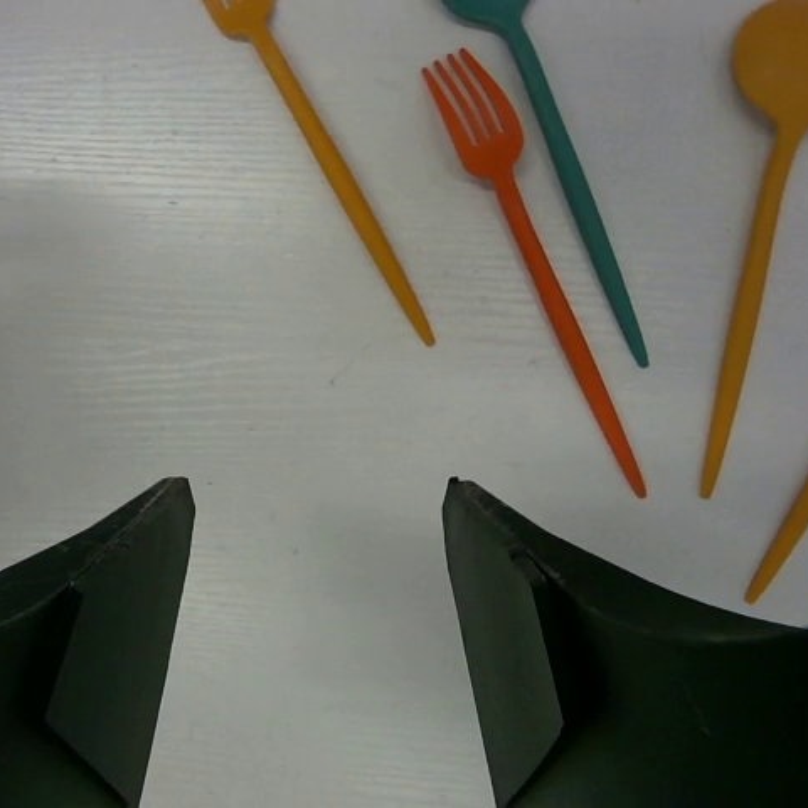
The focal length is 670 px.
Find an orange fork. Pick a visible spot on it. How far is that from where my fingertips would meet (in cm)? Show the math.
Where the fingertips would meet: pixel (314, 494), depth ≈ 14.9 cm
Orange fork: pixel (485, 133), depth ≈ 23.1 cm
Forward = object depth - fingertip depth = 23.1 - 14.9 = 8.2 cm
Right of the fingertips ≈ 6.0 cm
Down from the fingertips ≈ -11.4 cm
Straight-line distance = √(forward² + right² + down²) = √(8.2² + 6.0² + (-11.4)²) = 15.3 cm
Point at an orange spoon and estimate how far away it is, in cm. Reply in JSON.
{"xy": [797, 46], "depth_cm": 21.9}
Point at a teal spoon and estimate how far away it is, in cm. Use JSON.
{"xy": [591, 228], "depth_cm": 23.4}
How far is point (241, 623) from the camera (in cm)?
26.8
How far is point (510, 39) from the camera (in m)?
0.23
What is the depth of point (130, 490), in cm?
26.5
